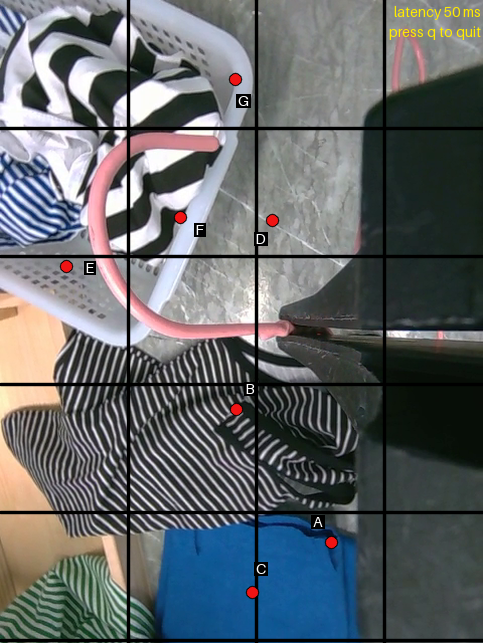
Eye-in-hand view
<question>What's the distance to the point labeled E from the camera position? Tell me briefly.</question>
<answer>About 411 millimeters.</answer>
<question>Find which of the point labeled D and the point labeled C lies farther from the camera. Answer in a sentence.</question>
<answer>The point labeled C is deeper.</answer>
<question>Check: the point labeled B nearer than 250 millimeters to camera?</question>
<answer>No</answer>
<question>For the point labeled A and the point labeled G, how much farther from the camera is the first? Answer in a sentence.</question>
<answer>It's 136 millimeters farther away.</answer>
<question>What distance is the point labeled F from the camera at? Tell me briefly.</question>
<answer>Maybe 357 millimeters.</answer>
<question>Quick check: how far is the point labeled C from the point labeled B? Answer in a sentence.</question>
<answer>They're about 252 millimeters apart.</answer>
